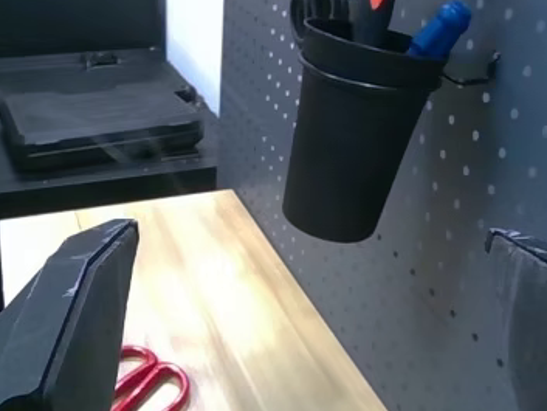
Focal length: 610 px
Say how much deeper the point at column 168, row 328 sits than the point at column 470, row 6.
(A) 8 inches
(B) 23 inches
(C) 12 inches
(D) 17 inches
A
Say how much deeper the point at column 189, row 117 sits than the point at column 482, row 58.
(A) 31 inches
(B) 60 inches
A
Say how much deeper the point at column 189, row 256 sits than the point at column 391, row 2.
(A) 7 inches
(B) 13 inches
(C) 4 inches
B
